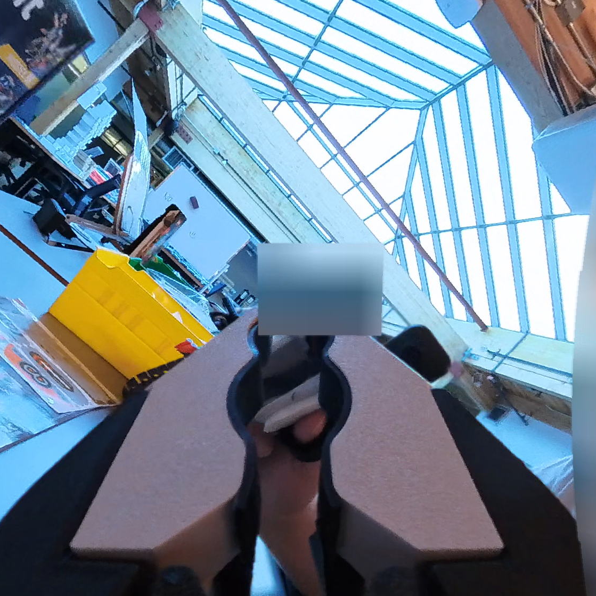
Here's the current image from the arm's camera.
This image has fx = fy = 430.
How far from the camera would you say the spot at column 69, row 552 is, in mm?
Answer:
about 60 mm
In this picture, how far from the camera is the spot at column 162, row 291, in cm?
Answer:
about 73.0 cm
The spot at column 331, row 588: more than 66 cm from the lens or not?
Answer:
no
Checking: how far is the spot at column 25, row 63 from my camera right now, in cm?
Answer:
about 25.1 cm
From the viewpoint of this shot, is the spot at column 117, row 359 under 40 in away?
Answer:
yes
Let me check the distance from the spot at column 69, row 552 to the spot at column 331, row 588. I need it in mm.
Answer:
about 361 mm
